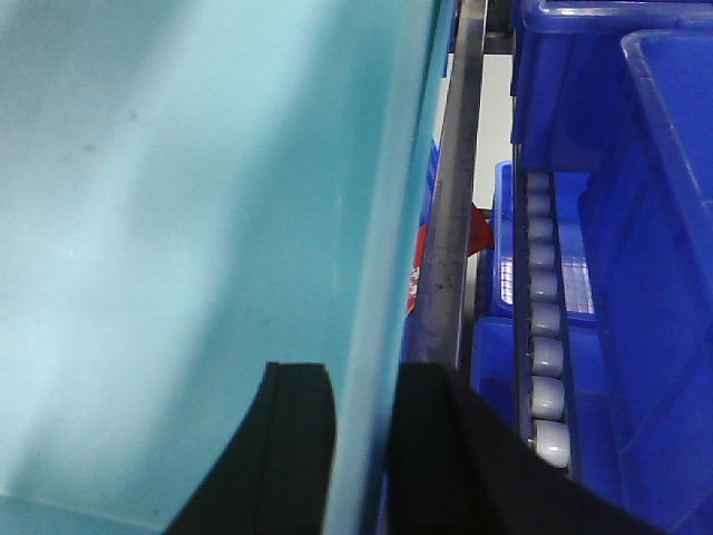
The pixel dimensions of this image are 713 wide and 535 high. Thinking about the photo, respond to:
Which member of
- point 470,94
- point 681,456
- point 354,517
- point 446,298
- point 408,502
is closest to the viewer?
point 408,502

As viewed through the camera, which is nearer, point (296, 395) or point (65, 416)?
point (296, 395)

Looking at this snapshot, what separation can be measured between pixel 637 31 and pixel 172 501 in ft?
1.545

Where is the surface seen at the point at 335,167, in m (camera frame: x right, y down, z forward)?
(-0.009, -0.036, 0.245)

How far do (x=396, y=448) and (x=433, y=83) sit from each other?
13.8 centimetres

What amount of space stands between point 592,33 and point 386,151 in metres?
0.393

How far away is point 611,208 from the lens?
47.0cm

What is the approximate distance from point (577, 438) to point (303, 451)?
1.219ft

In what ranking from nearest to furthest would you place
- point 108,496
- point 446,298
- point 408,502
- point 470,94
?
point 408,502 < point 108,496 < point 446,298 < point 470,94

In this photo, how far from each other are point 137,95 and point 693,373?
30.5cm

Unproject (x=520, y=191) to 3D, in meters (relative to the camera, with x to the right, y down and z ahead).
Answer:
(0.170, -0.060, 0.570)

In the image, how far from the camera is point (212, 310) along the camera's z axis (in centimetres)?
23.1

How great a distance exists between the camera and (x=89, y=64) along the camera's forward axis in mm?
228

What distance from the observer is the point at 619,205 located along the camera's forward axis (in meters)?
0.449

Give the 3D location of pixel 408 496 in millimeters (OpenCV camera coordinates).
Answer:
(7, 36, 80)

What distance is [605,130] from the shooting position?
21.35 inches

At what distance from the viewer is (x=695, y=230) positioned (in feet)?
0.983

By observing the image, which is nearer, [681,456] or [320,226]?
[320,226]

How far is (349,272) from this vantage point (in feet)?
0.794

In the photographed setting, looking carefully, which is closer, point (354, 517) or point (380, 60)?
point (354, 517)

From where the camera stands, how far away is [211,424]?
0.724 ft

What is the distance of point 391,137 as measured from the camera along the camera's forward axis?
0.582 ft

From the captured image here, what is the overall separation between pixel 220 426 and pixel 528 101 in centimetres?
44.7
